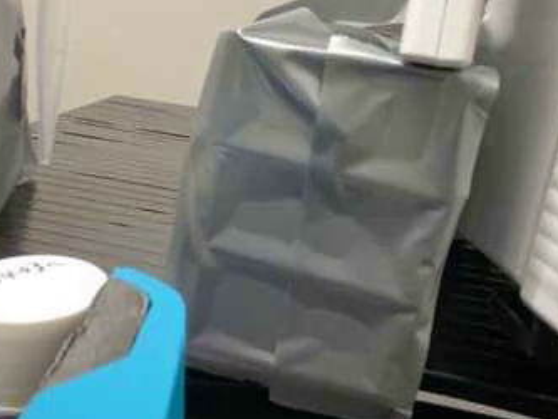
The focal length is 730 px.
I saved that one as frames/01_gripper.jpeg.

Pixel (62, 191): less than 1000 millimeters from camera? Yes
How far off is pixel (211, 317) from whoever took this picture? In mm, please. Approx. 252 millimeters
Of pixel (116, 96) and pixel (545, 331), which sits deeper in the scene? Pixel (116, 96)
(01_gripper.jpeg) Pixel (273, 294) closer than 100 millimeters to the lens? No
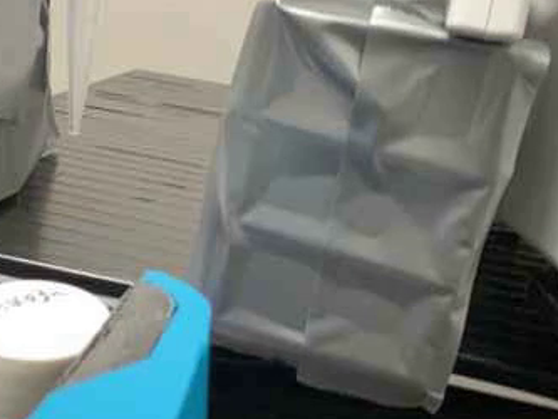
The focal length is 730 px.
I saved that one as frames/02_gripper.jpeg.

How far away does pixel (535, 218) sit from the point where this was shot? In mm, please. Approx. 264 millimeters
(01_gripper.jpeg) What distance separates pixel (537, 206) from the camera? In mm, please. Approx. 241 millimeters
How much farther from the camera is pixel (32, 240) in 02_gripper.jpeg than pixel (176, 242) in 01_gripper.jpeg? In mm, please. 67 millimeters
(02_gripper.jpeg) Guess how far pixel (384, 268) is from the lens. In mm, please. Approx. 235 millimeters
